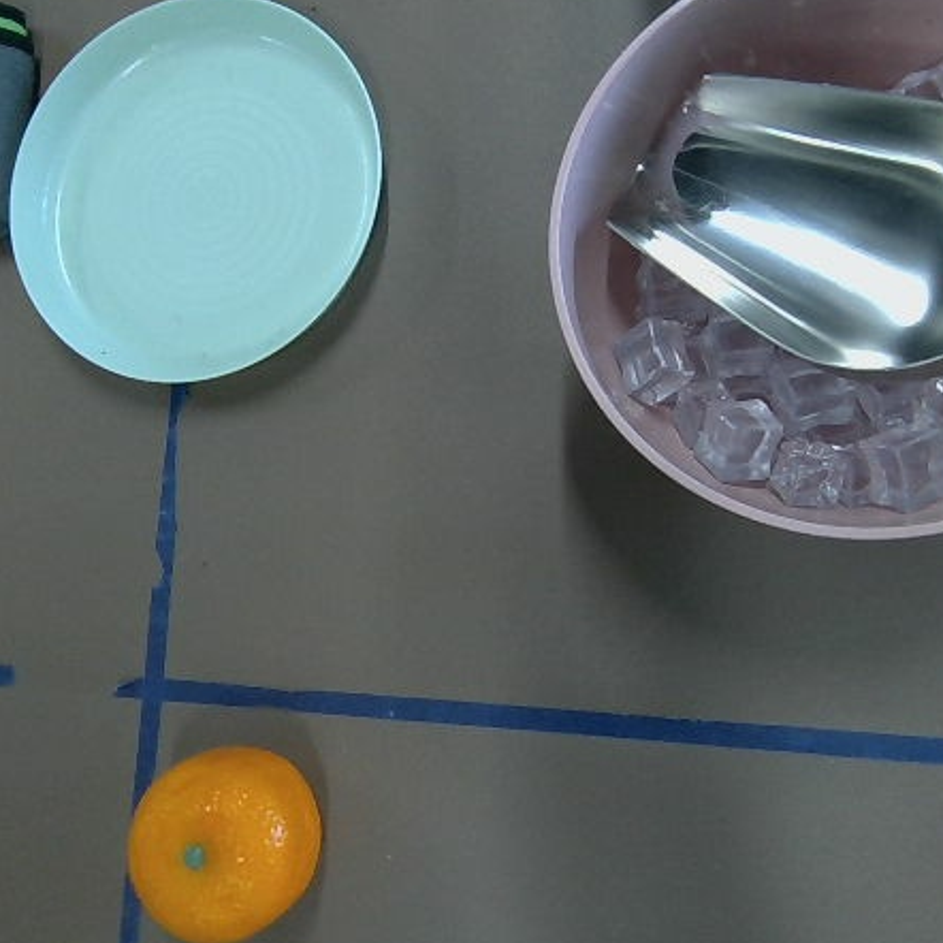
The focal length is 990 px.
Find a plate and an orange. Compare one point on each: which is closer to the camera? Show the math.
Plate: at (201, 163), depth: about 47.6 cm
Orange: at (225, 837), depth: about 38.1 cm
Comparison: 38.1 < 47.6
Closer: orange
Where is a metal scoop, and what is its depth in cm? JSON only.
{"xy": [869, 229], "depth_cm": 33.5}
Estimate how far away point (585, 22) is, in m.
0.447
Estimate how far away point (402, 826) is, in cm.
41.9
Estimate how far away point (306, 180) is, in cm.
46.3
